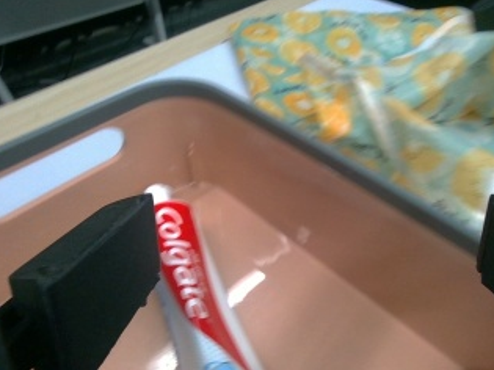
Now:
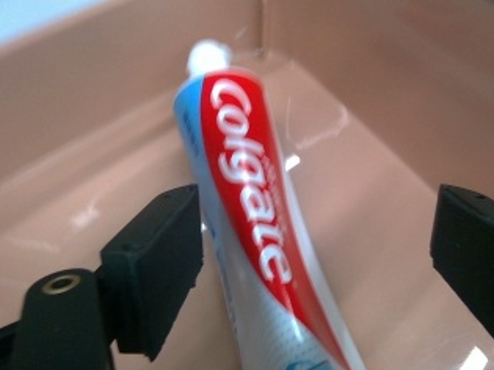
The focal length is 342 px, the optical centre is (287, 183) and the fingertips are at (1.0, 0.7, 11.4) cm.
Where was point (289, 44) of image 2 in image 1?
[212, 177]
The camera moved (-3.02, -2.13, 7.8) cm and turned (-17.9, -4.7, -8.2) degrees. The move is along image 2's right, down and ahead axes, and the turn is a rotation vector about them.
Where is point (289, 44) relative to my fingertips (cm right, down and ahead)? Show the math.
Same point in image 1: (212, 177)
Lens distortion: small
Without the rotation = (212, 177) rotated by (17.9, 4.7, 8.2) degrees = (247, 58)
Shift in x = 247 − 289 = -42 px
Pixels from centre = 247 − 287 = -40 px
Depth = (focal length × move right − pixels from centre × move ahead) / shift = (342 × (-3.02) − (-40) × 7.8) / (-42) = (-1032.84 − (-312)) / (-42) = -720.84 / (-42) = 17.2 cm
Right of the camera = (x − centre x) × depth / focal length = (289 − 287) × 17.2 / 342 = 0.1 cm
Down from the camera = (y − centre y) × depth / focal length = (44 − 183) × 17.2 / 342 = -7.0 cm
From the fingertips = (right, down, depth) − fingertips = (0.1, -7.0, 17.2) − (1.0, 0.7, 11.4) = (-0.9, -7.7, 5.8) cm
Between the fingers? no
